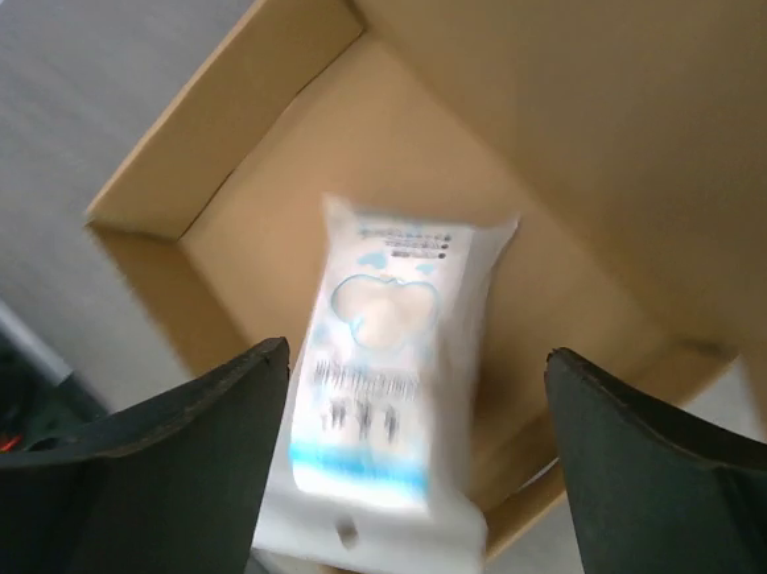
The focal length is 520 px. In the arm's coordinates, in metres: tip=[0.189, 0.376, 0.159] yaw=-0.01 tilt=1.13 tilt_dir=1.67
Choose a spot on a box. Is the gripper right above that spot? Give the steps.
Box: pixel (271, 127)
Going straight down, the gripper lands at: (456, 380)
Offset right in the picture ≈ -0.120 m
Offset up in the picture ≈ 0.158 m
Picture right, in the arm's axes = (cos(yaw), sin(yaw)) = (cos(-0.01), sin(-0.01)) = (1.000, -0.010)
Picture up, in the arm's axes = (-sin(yaw), cos(yaw)) = (0.010, 1.000)
Move = offset right × picture right + offset up × picture up = -0.120 × (1.000, -0.010) + 0.158 × (0.010, 1.000) = (-0.118, 0.159) m
New position = tip + move = (0.189, 0.376) + (-0.118, 0.159) = (0.071, 0.535) m
Length of the move = √((-0.118)² + 0.159²) = 0.198 m
Lined up (within 0.02 m)? 0.198 ≥ 0.02, so no
